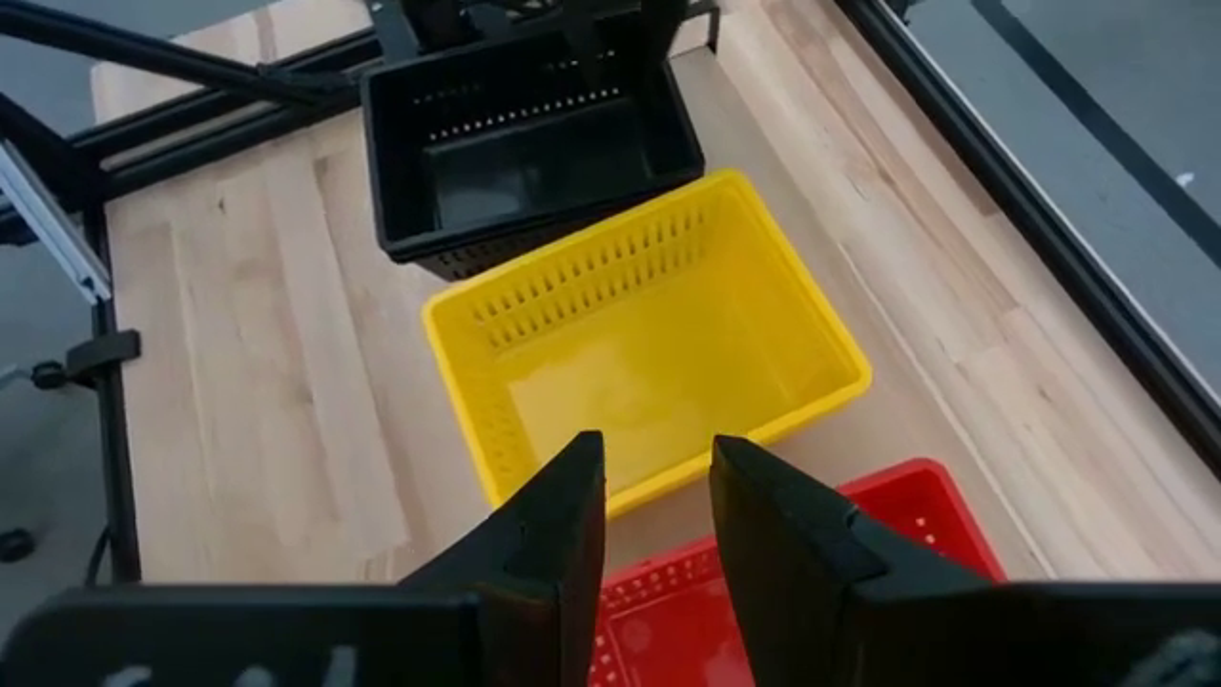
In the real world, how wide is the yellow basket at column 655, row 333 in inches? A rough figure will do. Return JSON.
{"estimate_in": 6}
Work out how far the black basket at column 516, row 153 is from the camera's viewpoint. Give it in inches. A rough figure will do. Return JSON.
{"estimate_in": 15}
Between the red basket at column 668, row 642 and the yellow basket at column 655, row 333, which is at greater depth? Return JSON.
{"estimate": "yellow basket"}
